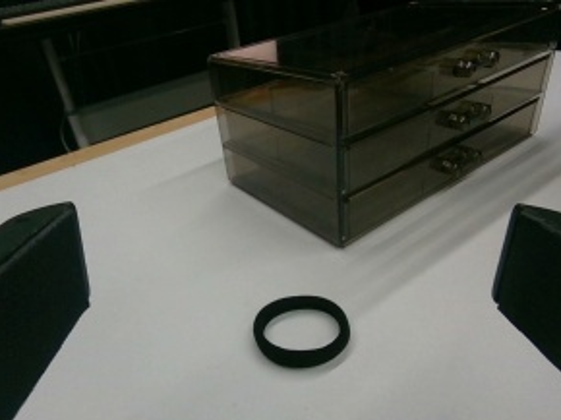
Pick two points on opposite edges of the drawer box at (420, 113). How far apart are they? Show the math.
Actual size ≈ 26.0 cm
Opposite edges: (228, 162), (544, 82)
Apparent size = sqrt((544 - 228)^2 + (162 - 82)^2) = 326 px
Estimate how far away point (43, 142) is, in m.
1.761
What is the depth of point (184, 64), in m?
2.048
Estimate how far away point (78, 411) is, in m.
0.187
